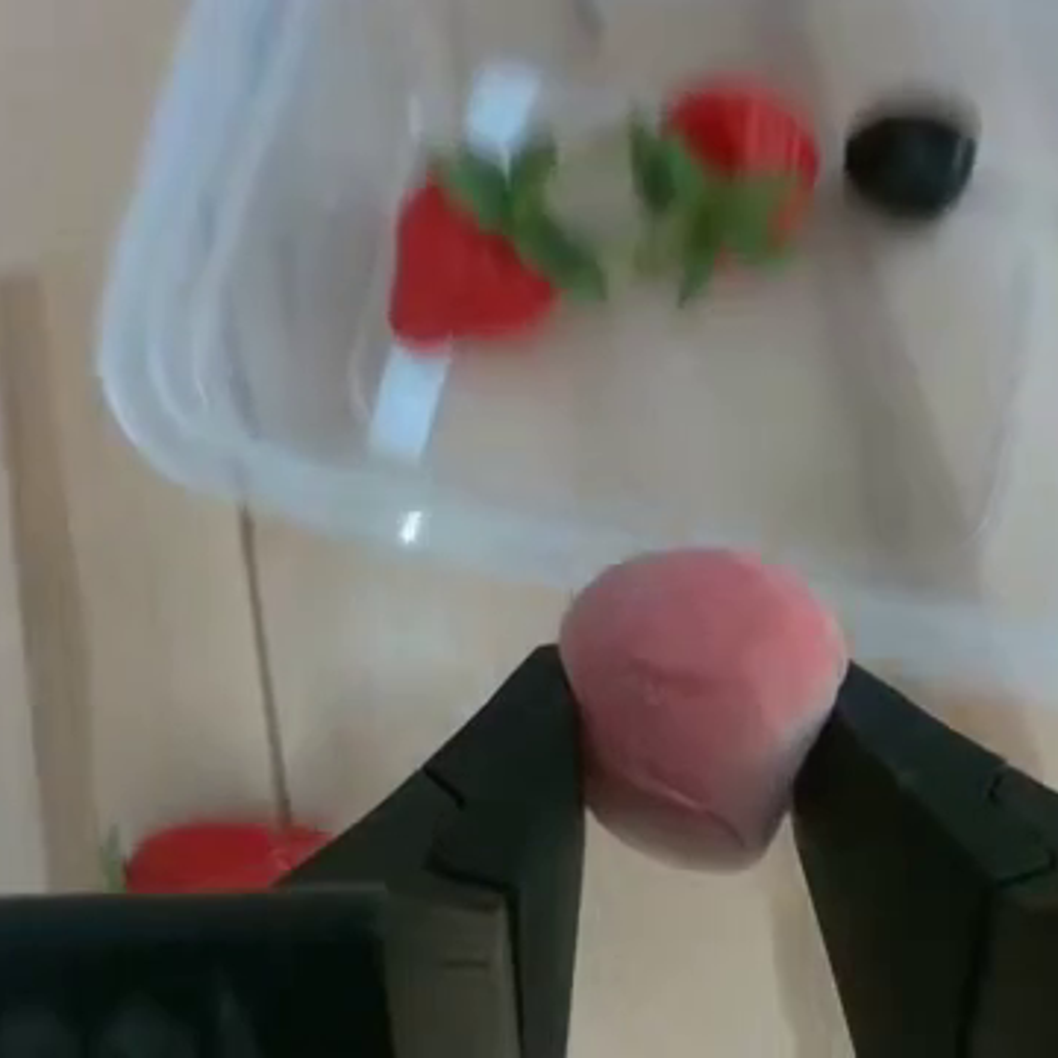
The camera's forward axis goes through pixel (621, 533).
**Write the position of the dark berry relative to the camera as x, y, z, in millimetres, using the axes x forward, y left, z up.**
(178, -55, 70)

